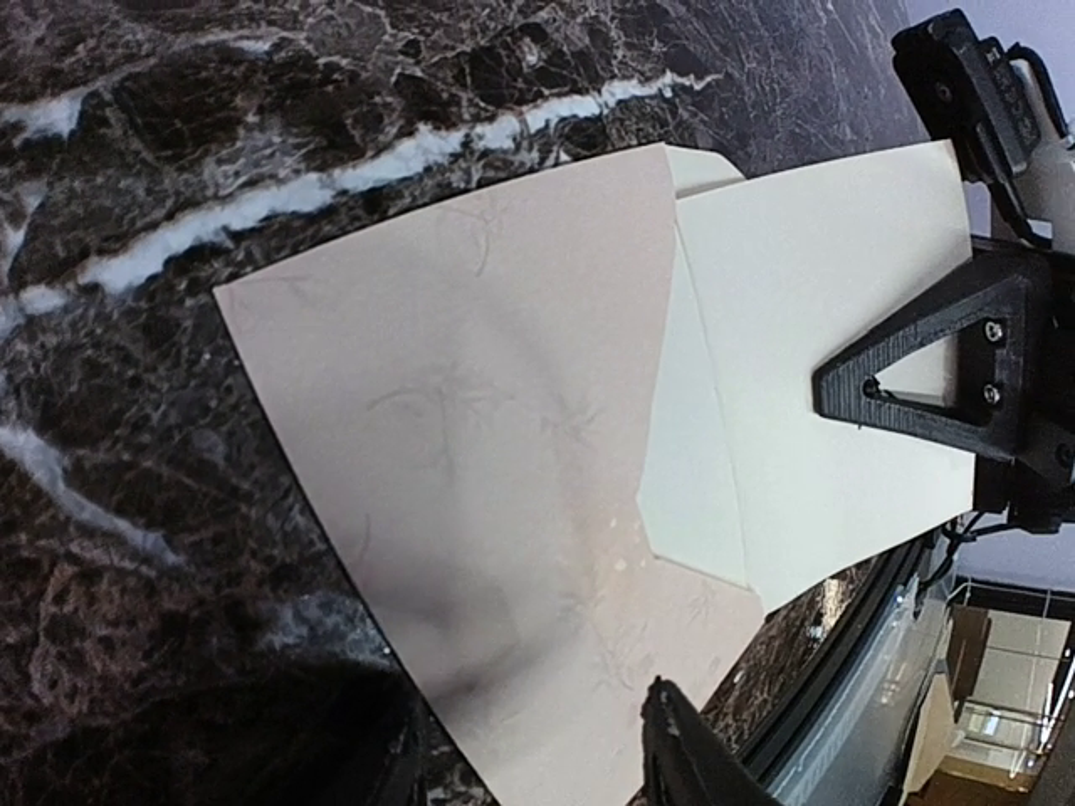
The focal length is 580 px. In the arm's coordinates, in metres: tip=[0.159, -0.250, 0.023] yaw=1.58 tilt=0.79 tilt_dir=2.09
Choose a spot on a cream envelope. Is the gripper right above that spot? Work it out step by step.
Cream envelope: pixel (454, 360)
Going straight down, the gripper lands at: (484, 679)
Offset right in the image ≈ -0.003 m
Offset up in the image ≈ 0.061 m
Image right, in the arm's axes = (cos(yaw), sin(yaw)) = (cos(1.58), sin(1.58)) = (-0.009, 1.000)
Image up, in the arm's axes = (-sin(yaw), cos(yaw)) = (-1.000, -0.009)
Move = offset right · image right + offset up · image up = -0.003 · (-0.009, 1.000) + 0.061 · (-1.000, -0.009) = (-0.061, -0.004) m
New position = tip + move = (0.159, -0.250) + (-0.061, -0.004) = (0.098, -0.254) m
Distance to move = √((-0.061)² + (-0.004)²) = 0.061 m
Lined up (within 0.02 m)? 0.061 ≥ 0.02, so no
